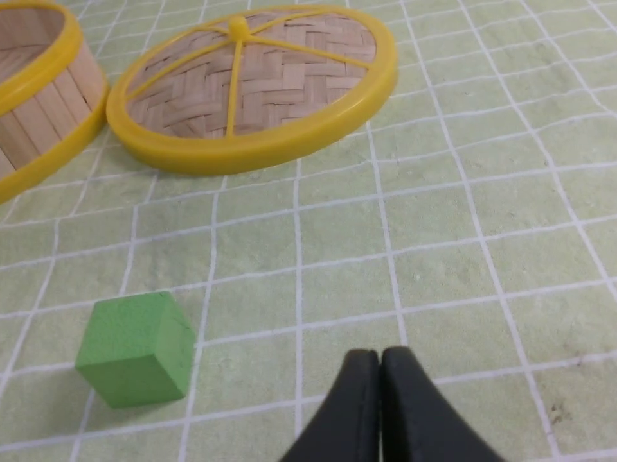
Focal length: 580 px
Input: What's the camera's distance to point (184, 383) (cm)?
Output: 27.1
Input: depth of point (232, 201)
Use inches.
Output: 14.4
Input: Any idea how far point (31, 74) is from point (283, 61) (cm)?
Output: 16.9
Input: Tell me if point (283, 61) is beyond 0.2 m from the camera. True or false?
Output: True.
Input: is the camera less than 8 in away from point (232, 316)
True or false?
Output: False.
